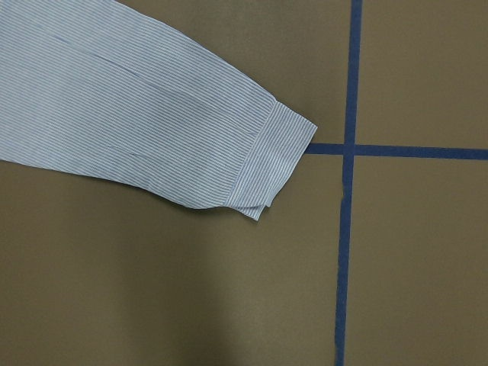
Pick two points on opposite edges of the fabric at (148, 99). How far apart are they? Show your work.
True span ≈ 14.6 cm
Endpoints: (127, 183), (168, 26)
Span in the image = √((168 - 127)² + (183 - 26)²) = 162 px
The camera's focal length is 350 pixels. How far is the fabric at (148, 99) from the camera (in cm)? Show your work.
Depth = focal length × true span / span in the image = 350 × 14.6 / 162 = 31.5 cm
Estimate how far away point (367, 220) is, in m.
0.33
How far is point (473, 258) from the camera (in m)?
0.33
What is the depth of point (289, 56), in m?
0.32
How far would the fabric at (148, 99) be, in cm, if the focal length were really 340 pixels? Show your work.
Depth = focal length × true span / span in the image = 340 × 14.6 / 162 = 30.6 cm
